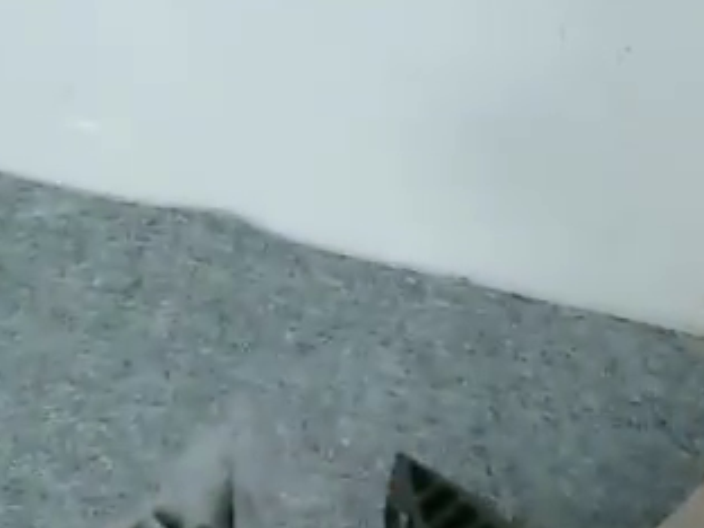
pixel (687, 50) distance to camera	14.0 in.
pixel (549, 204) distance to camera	16.4 in.
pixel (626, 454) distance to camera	16.3 in.
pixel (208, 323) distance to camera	16.5 in.
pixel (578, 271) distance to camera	17.4 in.
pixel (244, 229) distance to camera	17.8 in.
